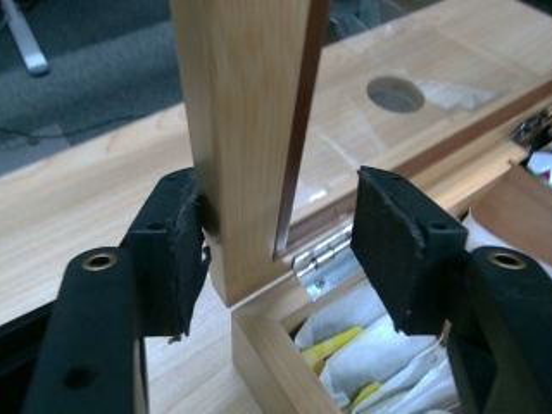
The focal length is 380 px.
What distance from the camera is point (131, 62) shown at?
1372mm

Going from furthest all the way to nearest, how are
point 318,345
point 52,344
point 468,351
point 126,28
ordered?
point 126,28 > point 318,345 > point 468,351 > point 52,344

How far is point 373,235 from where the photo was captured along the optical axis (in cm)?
10.0

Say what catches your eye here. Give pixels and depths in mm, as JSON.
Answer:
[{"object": "hinge", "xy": [319, 259], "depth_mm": 144}]

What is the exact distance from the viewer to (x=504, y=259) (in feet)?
0.24

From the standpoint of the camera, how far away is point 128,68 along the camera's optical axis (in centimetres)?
135.3

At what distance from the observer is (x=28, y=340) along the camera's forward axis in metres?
0.07

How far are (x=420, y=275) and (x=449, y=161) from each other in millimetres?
109

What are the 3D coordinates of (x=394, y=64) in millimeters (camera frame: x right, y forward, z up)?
(109, 354, 132)

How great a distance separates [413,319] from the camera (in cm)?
8.6

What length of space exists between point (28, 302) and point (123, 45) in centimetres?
148.5

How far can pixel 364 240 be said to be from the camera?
4.14 inches

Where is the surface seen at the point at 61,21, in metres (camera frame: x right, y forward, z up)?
(-0.889, 1.488, 0.768)

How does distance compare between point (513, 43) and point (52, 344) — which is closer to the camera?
point (52, 344)

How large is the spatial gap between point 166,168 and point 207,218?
17.1 centimetres

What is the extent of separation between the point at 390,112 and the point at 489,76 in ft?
0.39

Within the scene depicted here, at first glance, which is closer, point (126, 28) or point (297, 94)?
point (297, 94)

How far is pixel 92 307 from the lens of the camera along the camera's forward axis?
2.32 inches
